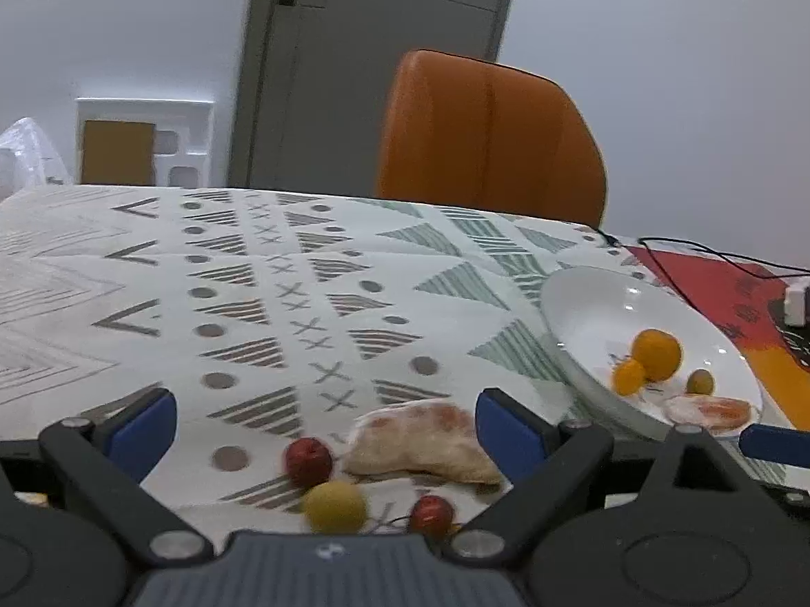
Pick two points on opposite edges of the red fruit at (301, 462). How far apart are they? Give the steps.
Physical span ~ 2.2 cm
Edge pixels: (284, 462), (332, 462)
Span in pixels = 332 - 284 = 48 px
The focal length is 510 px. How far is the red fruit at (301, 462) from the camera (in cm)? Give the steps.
Distance = focal length * physical span / span in pixels = 510 * 2.2 / 48 = 23.4 cm
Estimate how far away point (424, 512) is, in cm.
20.4
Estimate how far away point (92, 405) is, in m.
0.236
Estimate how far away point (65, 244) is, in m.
0.370
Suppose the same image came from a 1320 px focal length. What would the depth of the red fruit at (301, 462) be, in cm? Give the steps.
Distance = focal length * physical span / span in pixels = 1320 * 2.2 / 48 = 60.5 cm
